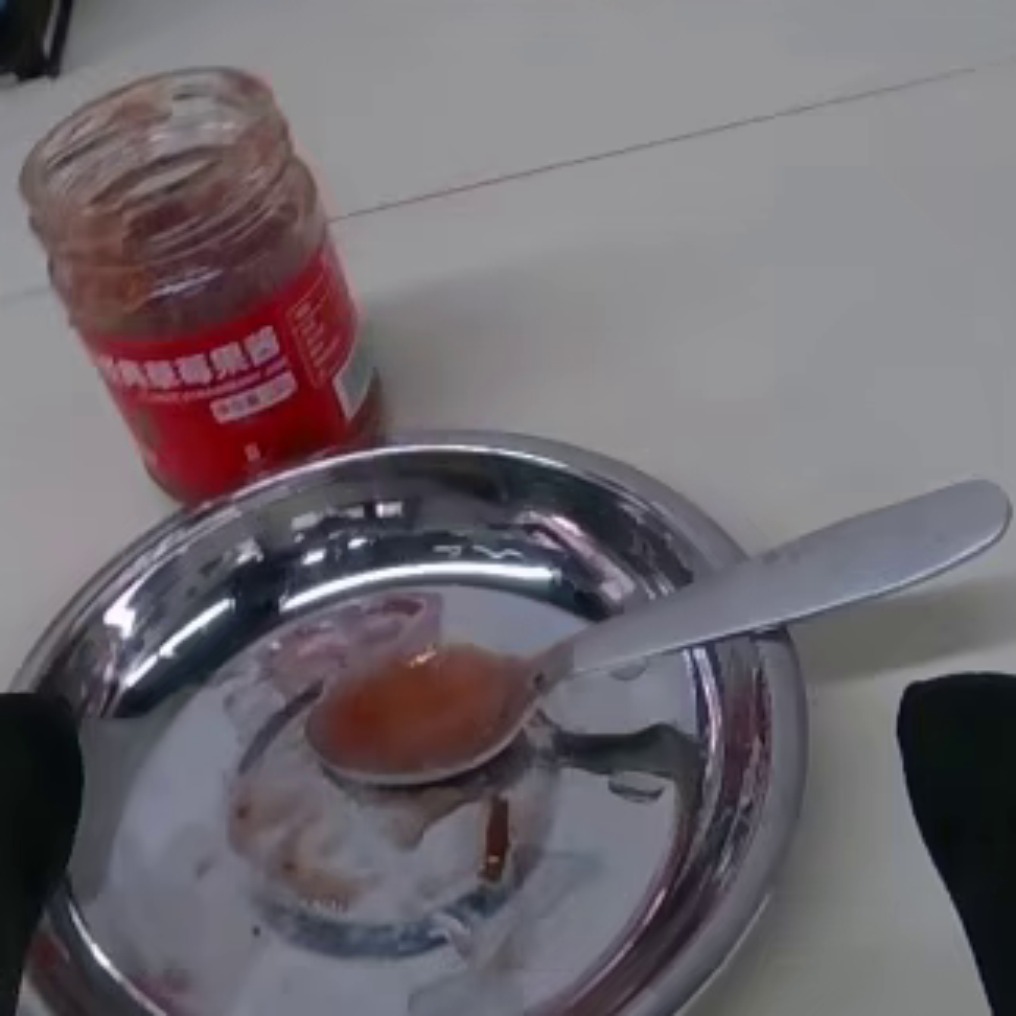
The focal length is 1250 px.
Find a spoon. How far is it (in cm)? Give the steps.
Position in the image: (431, 713)
Edge pixels: (317, 753), (1007, 523)
Apparent size = √((1007 − 317)² + (753 − 523)²) = 727 px
True size ≈ 12.5 cm
Depth = focal length × true size / apparent size = 1250 × 12.5 / 727 = 21.5 cm
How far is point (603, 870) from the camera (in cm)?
20.0
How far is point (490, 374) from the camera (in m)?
0.30
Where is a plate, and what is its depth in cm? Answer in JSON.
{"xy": [299, 970], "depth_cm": 20.6}
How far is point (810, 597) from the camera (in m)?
0.20
